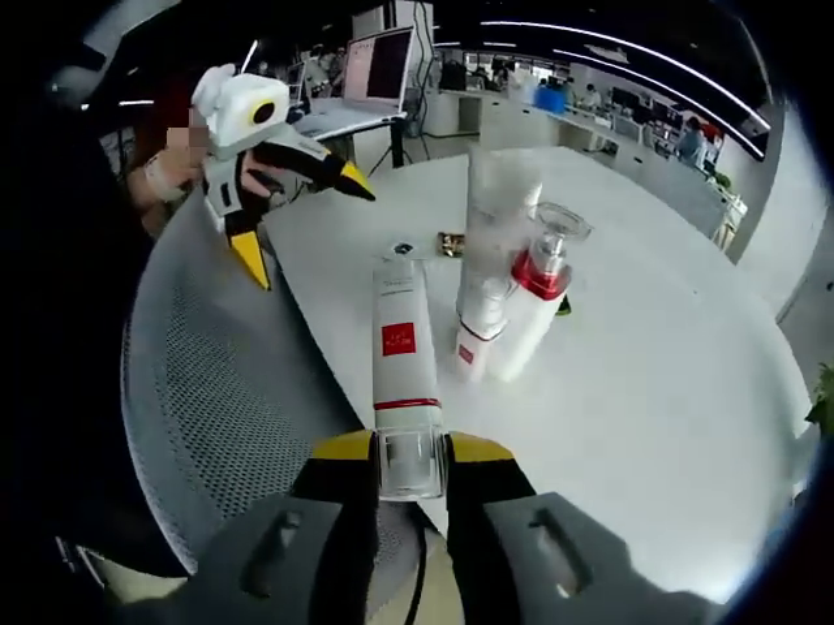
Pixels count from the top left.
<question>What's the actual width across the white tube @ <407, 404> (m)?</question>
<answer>0.027</answer>
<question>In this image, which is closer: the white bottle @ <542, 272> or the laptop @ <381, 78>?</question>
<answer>white bottle</answer>
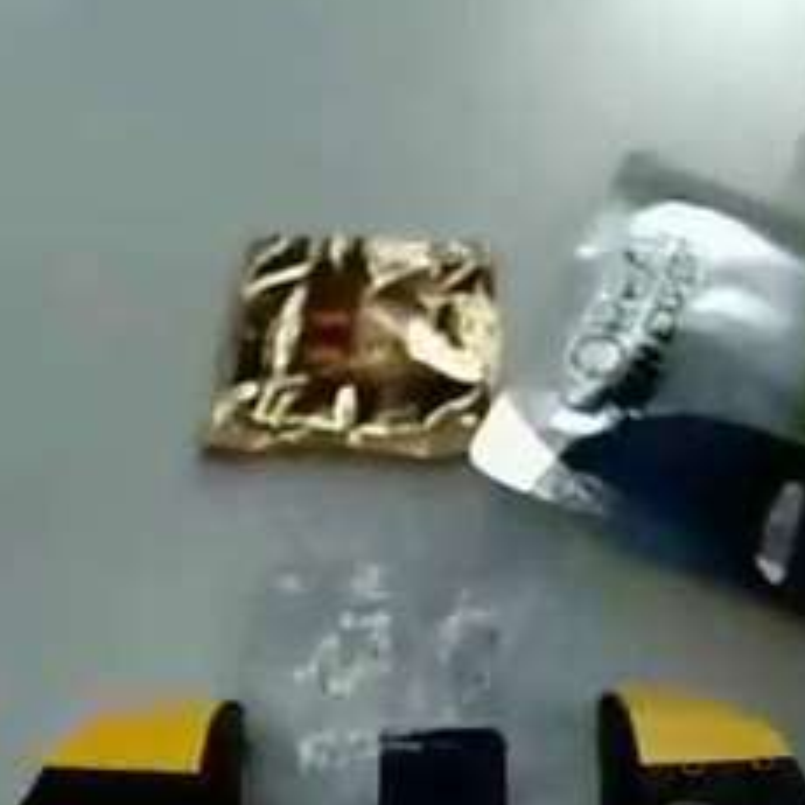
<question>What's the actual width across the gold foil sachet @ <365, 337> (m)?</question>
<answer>0.063</answer>
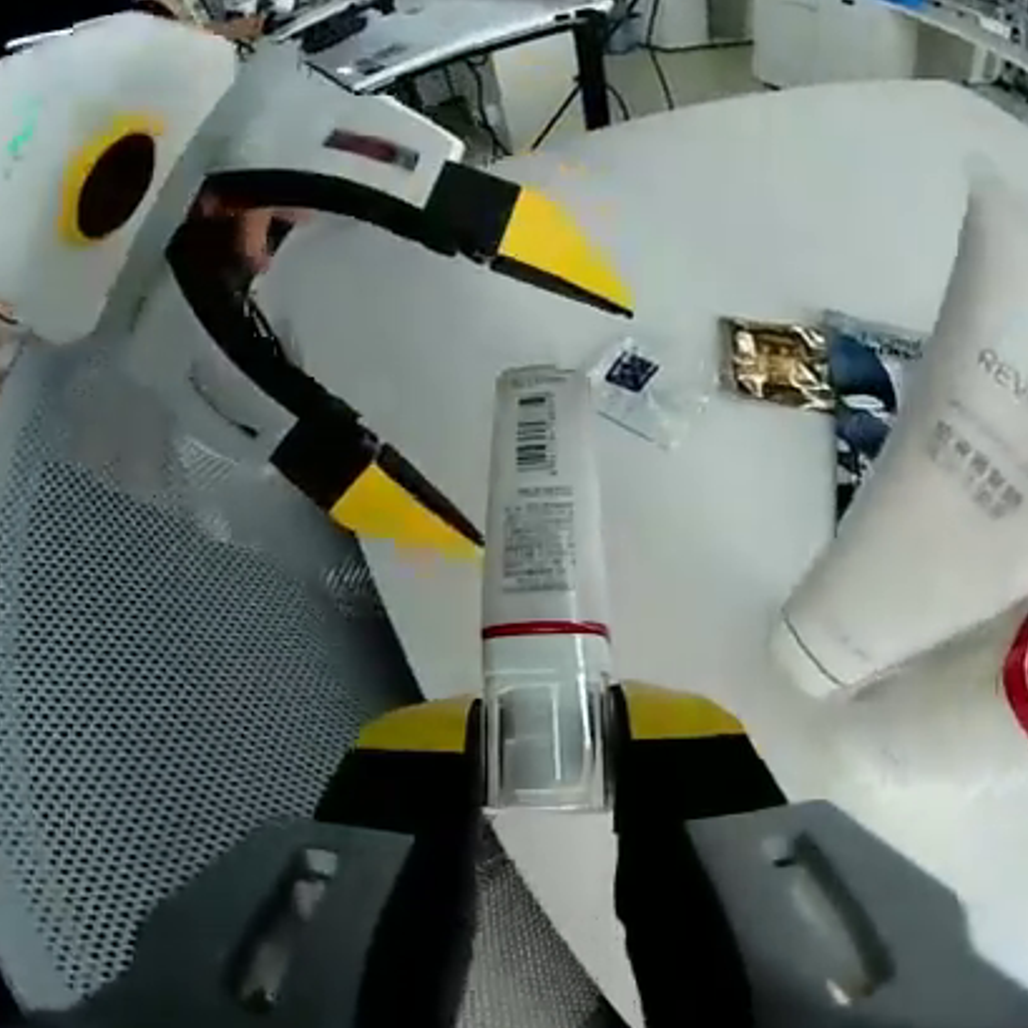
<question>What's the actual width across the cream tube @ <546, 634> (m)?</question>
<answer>0.027</answer>
